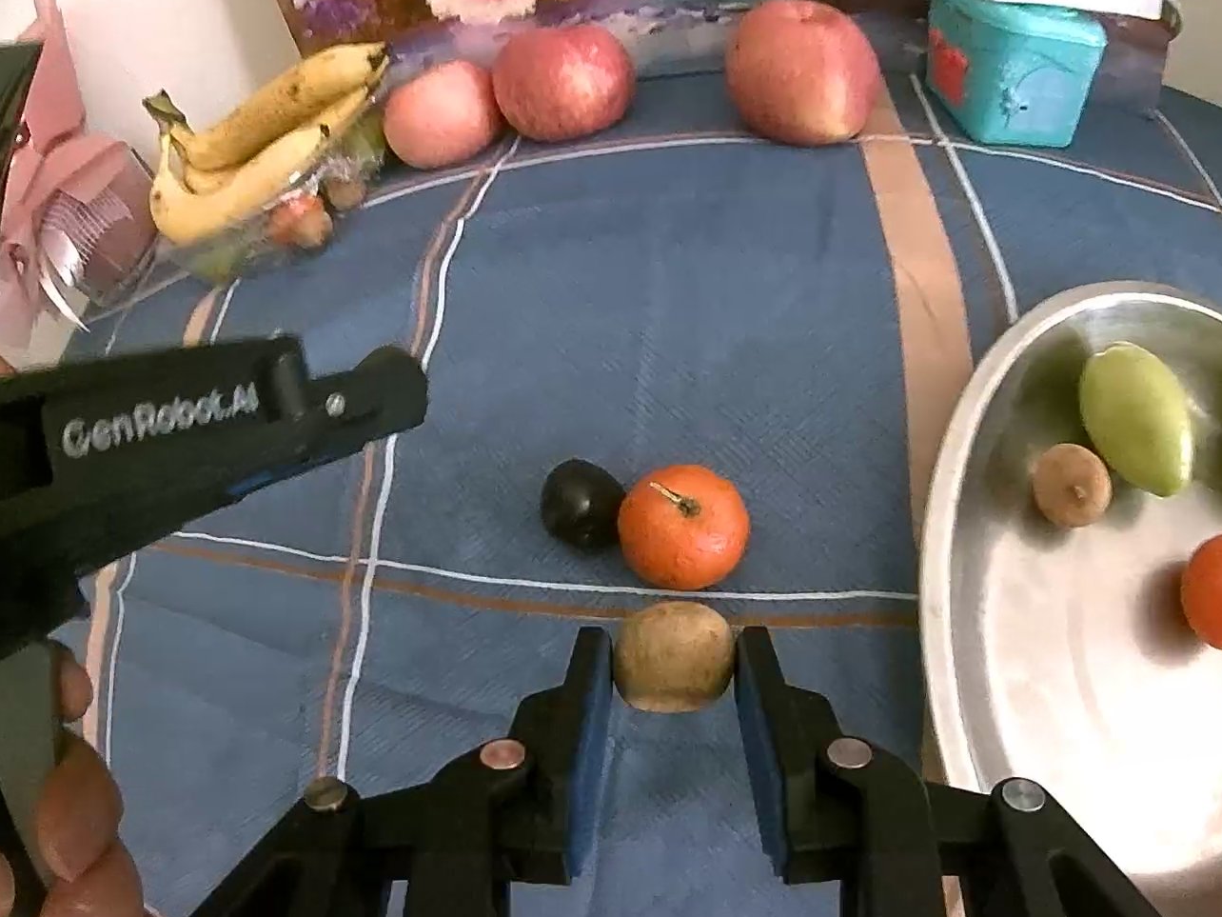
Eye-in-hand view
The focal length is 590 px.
Question: Teleop here, how wide is the orange at <681, 525> so I can set the jaws?
[A] 3.4 centimeters
[B] 6.7 centimeters
[C] 1.8 centimeters
Answer: A

Question: If you stretched a string from the brown fruit at <1074, 490> straight to the metal bowl at <1068, 671>, how long would it be?
[A] 5.4 centimeters
[B] 2.9 centimeters
Answer: A

Question: In terms of distance to the camera, which is greater: the brown fruit at <1074, 490> or the teal box at <1010, 69>?
[A] the teal box
[B] the brown fruit
Answer: A

